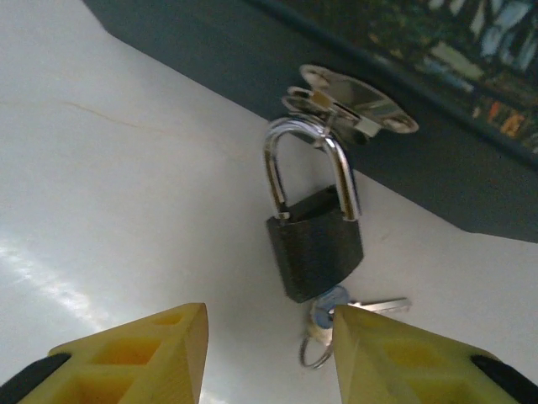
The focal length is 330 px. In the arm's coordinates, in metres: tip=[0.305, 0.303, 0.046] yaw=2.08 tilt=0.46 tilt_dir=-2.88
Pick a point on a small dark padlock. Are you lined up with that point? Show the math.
Small dark padlock: pixel (315, 244)
Where the gripper would land: (262, 292)
Offset right in the picture ≈ 0.014 m
Offset up in the picture ≈ 0.021 m
Picture right, in the arm's axes = (cos(yaw), sin(yaw)) = (cos(2.08), sin(2.08)) = (-0.487, 0.873)
Picture up, in the arm's axes = (-sin(yaw), cos(yaw)) = (-0.873, -0.487)
Move = offset right * picture right + offset up * picture up = 0.014 * (-0.487, 0.873) + 0.021 * (-0.873, -0.487) = (-0.025, 0.002) m
Goal = tip + move = (0.305, 0.303) + (-0.025, 0.002) = (0.280, 0.305) m
Distance to move = sqrt((-0.025)^2 + 0.002^2) = 0.025 m
Lined up (within 0.02 m)? 0.025 >= 0.02, so no
